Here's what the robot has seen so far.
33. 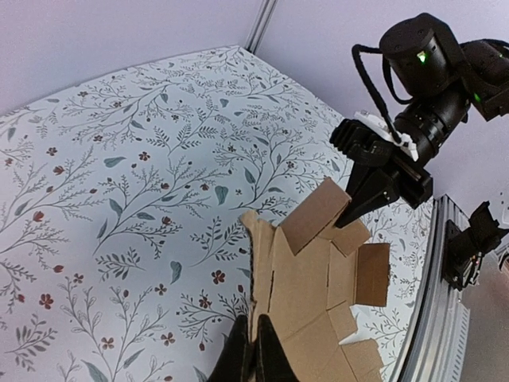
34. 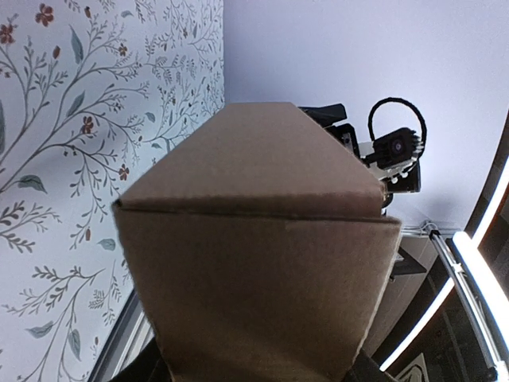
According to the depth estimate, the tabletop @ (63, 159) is 6.6 inches from the camera.
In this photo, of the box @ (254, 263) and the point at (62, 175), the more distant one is the point at (62, 175).
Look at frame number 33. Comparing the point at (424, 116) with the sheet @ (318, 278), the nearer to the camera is the point at (424, 116).
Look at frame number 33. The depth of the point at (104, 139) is 14.3 inches.
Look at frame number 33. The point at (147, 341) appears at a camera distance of 9.0 inches.
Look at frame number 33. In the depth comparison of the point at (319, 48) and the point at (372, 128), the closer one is the point at (372, 128).
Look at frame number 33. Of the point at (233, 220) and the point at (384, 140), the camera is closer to the point at (384, 140).
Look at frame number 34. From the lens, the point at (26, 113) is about 5.0 inches away.
